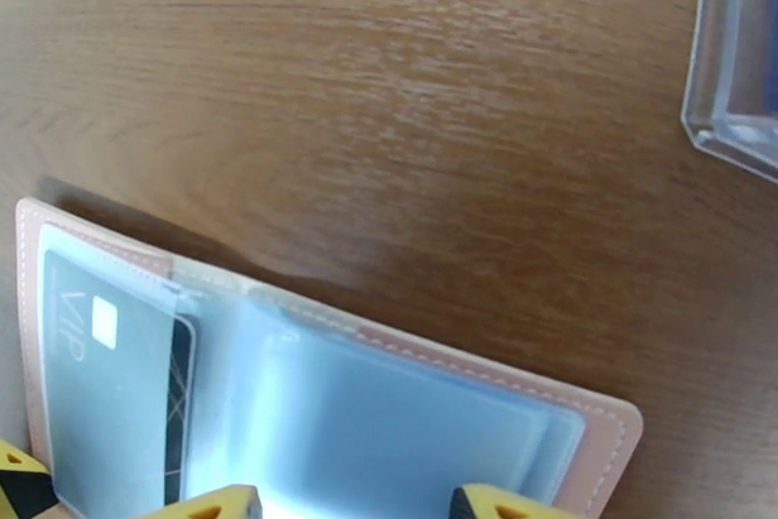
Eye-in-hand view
left or right of the jaws: the small pink stitched folding wallet near (x=322, y=403)
Tell me briefly. Going by the photo, left.
What's the along-axis gap between the gripper tips and the small pink stitched folding wallet near (x=322, y=403)? Tell me briefly. 19 millimetres.
